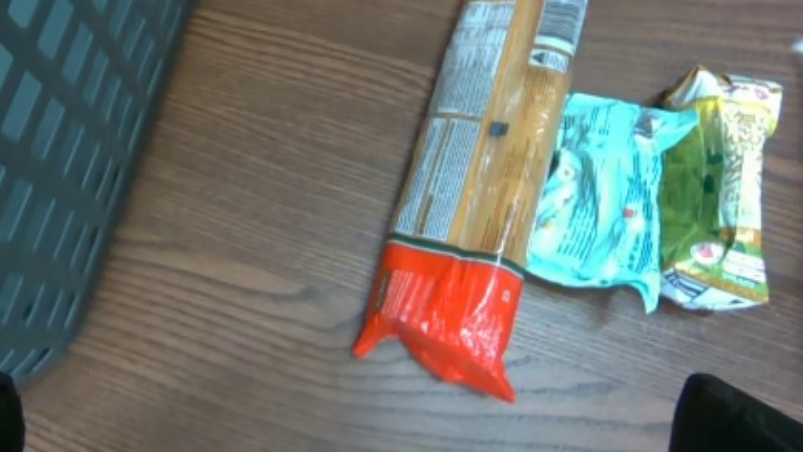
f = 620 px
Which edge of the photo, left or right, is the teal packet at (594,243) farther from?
left
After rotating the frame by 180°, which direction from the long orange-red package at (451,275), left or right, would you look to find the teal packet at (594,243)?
left
